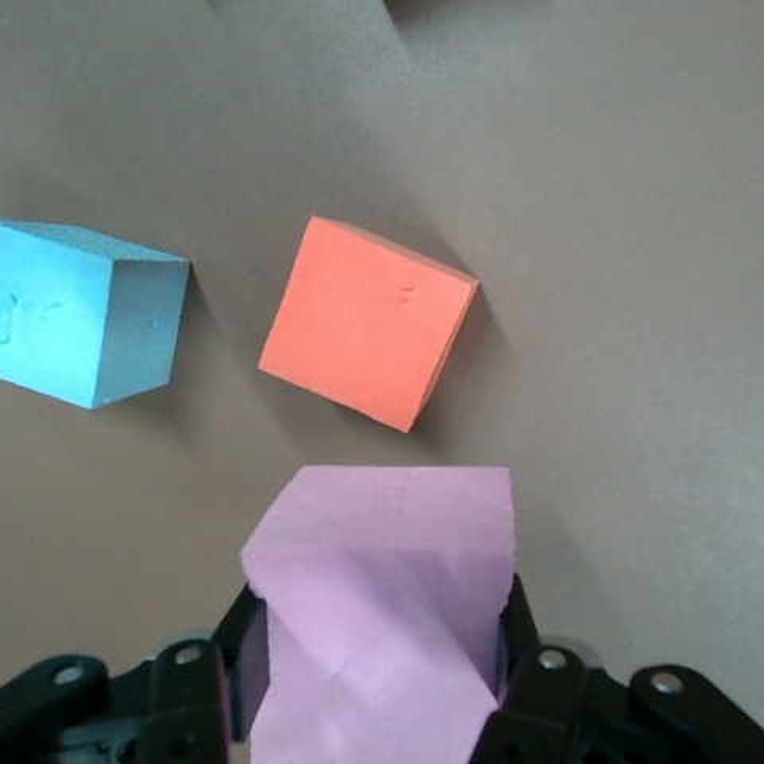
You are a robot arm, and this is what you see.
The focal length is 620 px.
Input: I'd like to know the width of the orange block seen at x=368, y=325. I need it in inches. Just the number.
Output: 2.5
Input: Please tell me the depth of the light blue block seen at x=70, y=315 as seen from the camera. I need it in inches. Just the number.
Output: 9.4
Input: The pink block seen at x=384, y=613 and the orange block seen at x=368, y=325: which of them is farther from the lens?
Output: orange block
